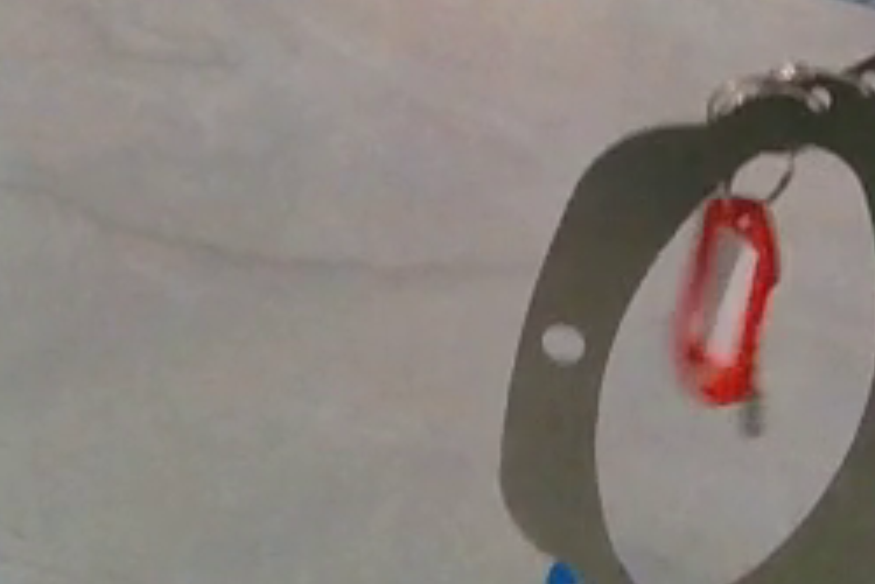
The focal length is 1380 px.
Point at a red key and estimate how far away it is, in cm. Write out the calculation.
Position in the image: (719, 292)
Opposite edges: (680, 292), (767, 308)
Span in pixels = sqrt((767 - 680)^2 + (308 - 292)^2) = 88 px
Real span ≈ 1.8 cm
Depth = focal length * real span / span in pixels = 1380 * 1.8 / 88 = 28.2 cm
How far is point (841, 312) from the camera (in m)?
0.47
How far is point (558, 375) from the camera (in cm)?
28.4
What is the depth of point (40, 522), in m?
0.38
